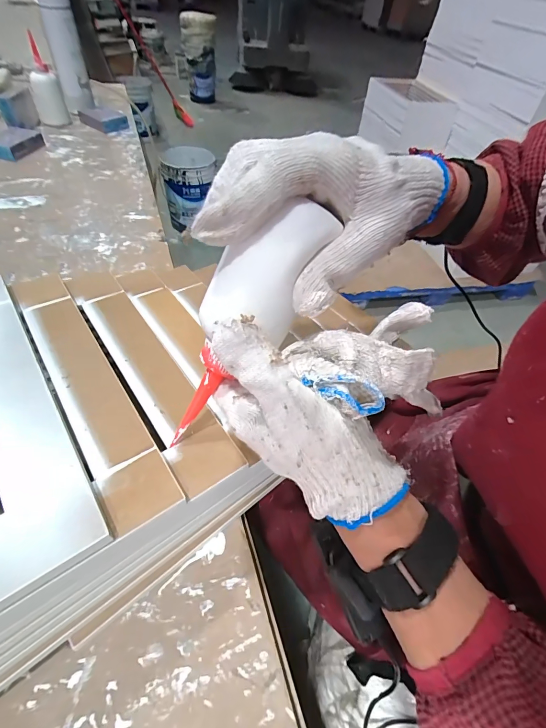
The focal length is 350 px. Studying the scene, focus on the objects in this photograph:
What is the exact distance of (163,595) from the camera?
26.1 centimetres

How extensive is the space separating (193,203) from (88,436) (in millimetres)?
1927

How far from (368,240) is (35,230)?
1.879 ft

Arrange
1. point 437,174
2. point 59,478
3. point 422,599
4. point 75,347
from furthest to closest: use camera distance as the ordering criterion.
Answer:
point 75,347, point 437,174, point 59,478, point 422,599

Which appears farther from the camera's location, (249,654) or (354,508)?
(249,654)

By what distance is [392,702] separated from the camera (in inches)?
14.22

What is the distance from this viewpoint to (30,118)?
79.9 centimetres

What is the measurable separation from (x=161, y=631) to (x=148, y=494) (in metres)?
0.117

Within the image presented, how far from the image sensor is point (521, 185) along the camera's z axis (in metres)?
0.264

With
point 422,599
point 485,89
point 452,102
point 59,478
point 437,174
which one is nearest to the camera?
point 422,599

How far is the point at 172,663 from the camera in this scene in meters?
0.237

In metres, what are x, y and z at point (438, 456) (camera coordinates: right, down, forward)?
(0.142, 0.079, 0.300)

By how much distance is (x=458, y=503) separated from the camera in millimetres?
275

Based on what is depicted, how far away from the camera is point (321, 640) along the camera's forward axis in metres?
0.430

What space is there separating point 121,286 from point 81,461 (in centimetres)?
20.4

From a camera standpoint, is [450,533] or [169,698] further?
[169,698]

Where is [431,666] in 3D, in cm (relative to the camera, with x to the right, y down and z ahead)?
(7.7, 14.7, 17.1)

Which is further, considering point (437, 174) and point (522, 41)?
point (522, 41)

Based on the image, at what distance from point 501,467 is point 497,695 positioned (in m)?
0.095

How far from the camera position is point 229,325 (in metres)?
0.184

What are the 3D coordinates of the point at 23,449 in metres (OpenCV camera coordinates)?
(-0.148, 0.050, 0.207)

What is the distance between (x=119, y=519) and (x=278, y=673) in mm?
158

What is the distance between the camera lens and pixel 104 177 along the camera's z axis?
68.5 cm
